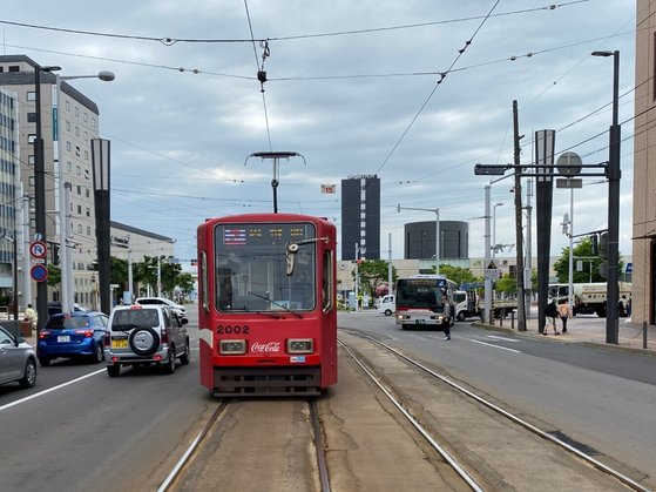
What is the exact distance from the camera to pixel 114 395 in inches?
484

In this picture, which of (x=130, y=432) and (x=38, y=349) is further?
(x=38, y=349)

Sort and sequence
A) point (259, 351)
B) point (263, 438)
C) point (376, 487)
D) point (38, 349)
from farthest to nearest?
1. point (38, 349)
2. point (259, 351)
3. point (263, 438)
4. point (376, 487)

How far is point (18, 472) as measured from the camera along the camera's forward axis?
676 centimetres

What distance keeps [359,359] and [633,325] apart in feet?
68.1

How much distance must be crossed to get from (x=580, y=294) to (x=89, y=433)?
174 feet

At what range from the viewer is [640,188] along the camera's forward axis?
33053 millimetres

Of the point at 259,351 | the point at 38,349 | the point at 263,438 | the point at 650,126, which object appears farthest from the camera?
the point at 650,126

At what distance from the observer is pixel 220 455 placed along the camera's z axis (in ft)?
24.3

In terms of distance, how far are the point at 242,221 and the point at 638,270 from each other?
28035 millimetres

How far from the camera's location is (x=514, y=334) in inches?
1246

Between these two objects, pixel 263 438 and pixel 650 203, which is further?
pixel 650 203

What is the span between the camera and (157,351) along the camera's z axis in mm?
15004

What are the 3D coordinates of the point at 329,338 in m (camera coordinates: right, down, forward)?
(0.02, 1.56, 11.06)

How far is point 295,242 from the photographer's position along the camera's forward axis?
35.3 feet

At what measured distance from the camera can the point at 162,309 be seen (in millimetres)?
15797

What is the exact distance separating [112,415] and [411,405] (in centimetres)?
475

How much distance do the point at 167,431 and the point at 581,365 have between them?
1252cm

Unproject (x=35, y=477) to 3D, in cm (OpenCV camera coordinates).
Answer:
(-297, 235, 658)

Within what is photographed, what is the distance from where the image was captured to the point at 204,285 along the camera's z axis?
10.9 m

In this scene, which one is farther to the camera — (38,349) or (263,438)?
(38,349)

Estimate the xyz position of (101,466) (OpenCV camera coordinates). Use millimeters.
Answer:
(-2425, 2362, 6947)

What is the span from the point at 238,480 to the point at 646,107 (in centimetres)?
3192
